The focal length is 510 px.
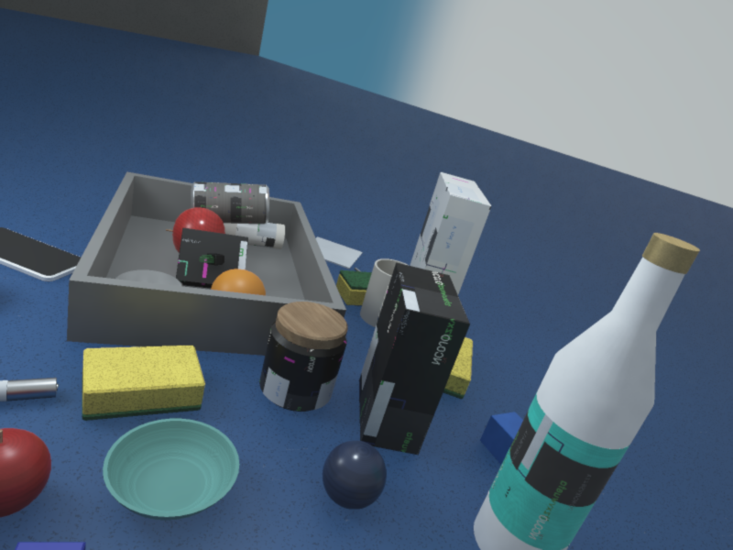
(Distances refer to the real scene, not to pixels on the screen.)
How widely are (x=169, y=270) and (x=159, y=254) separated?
55mm

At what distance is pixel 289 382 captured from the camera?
0.530 metres

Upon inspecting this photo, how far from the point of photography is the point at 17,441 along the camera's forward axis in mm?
362

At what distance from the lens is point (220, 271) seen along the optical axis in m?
0.717

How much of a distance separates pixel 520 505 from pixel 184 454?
28.9 centimetres

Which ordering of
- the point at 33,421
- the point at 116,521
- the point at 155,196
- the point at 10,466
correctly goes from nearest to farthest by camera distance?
the point at 10,466 < the point at 116,521 < the point at 33,421 < the point at 155,196

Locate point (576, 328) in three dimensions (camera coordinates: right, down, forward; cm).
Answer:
(39.6, 10.1, 97.0)

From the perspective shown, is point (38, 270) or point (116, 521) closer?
point (116, 521)

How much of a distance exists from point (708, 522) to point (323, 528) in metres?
0.437

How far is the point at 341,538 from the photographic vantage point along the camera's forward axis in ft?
1.395

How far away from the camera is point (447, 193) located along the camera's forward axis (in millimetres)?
760

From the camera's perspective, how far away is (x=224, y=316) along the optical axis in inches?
23.26

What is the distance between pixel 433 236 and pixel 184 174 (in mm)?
679

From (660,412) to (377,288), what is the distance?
457 mm

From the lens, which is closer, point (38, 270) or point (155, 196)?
point (38, 270)

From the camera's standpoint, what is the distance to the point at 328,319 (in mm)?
553

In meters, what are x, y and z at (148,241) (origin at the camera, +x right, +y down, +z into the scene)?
(-0.346, -0.053, 0.819)

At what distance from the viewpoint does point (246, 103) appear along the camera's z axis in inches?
93.81

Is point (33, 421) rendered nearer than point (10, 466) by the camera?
No

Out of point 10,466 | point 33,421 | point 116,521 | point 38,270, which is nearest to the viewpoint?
point 10,466

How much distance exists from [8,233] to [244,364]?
40.6 cm

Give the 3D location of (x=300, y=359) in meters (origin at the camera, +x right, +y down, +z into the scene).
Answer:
(-0.067, 0.085, 0.519)

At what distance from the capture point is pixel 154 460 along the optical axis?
440 millimetres
